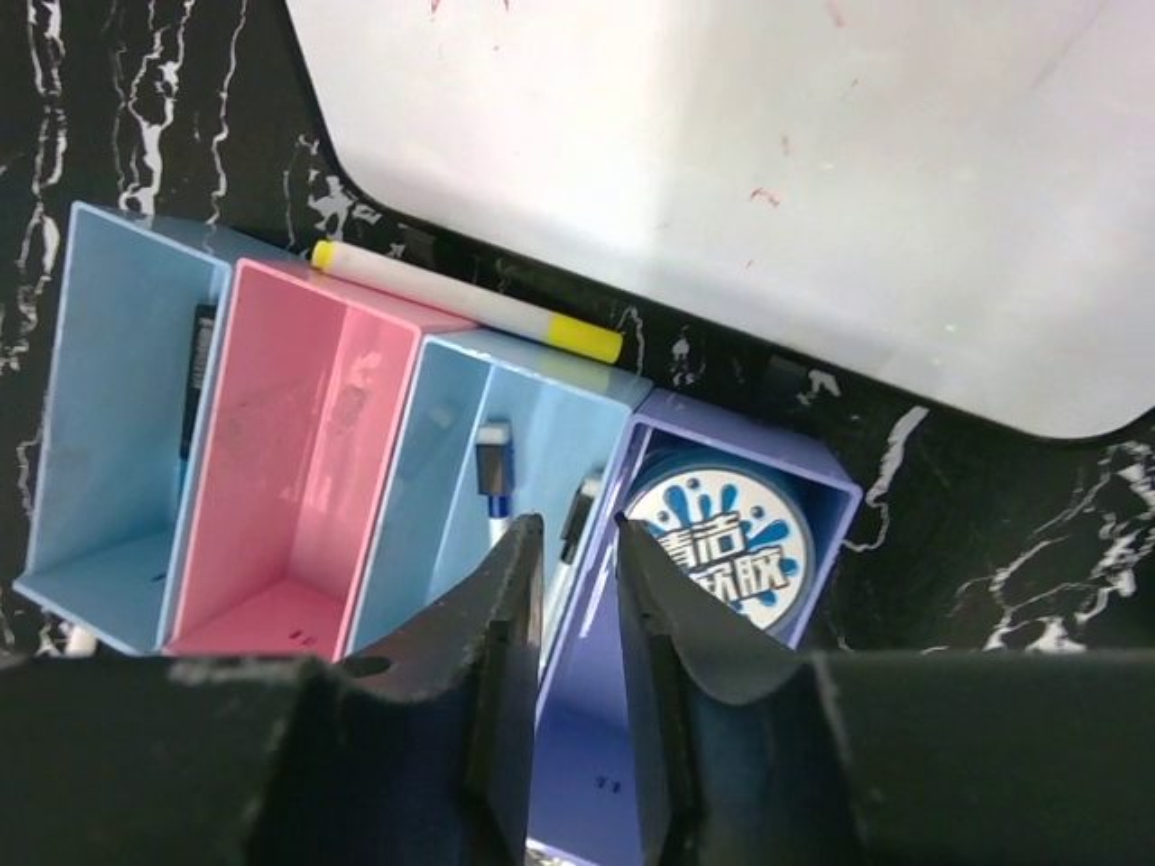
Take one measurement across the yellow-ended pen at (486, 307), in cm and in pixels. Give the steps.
True size ~ 12.5 cm
Endpoints: (312, 250), (619, 351)
Size in pixels = sqrt((619 - 312)**2 + (351 - 250)**2) = 323 px
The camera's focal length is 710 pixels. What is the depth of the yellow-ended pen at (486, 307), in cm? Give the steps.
Depth = focal length * true size / size in pixels = 710 * 12.5 / 323 = 27.5 cm
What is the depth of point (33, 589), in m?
0.295
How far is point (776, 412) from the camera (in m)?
0.281
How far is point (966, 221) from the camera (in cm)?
18.3
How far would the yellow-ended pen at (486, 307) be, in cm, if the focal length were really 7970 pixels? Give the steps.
Depth = focal length * true size / size in pixels = 7970 * 12.5 / 323 = 308.4 cm
